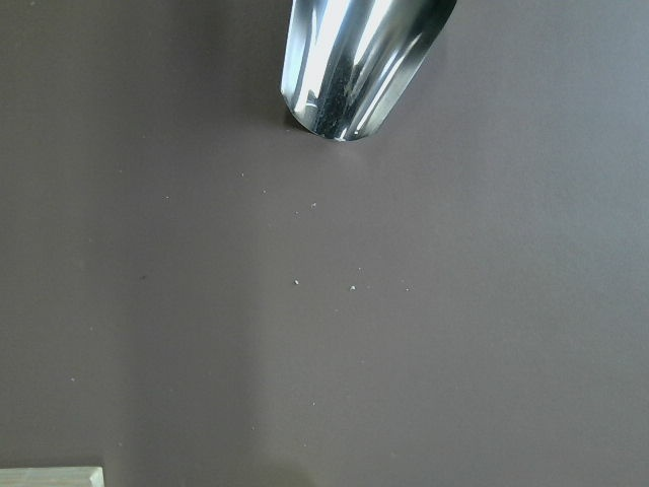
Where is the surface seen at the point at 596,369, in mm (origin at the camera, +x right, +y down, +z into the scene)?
(193, 91, 333)

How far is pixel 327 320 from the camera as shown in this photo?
0.329 meters

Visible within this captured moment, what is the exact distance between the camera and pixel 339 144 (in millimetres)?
322

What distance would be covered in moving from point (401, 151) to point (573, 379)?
0.203 meters

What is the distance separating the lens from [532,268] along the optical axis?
0.328 metres

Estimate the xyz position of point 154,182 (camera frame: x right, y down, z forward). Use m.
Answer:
(-0.118, -0.041, 0.322)

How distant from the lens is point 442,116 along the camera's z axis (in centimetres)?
32.2

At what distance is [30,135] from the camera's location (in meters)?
0.320

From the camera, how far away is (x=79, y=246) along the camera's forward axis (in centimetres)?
32.4

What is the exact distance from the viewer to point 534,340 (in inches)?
13.04

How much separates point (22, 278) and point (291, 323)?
18.9cm

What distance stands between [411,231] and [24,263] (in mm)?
269

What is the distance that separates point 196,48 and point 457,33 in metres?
0.178

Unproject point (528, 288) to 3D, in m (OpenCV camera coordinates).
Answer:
(0.143, 0.033, 0.329)

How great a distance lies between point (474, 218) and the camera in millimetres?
326

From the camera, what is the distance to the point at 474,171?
324 millimetres

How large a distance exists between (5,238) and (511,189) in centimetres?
35.2

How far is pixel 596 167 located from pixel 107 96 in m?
0.340
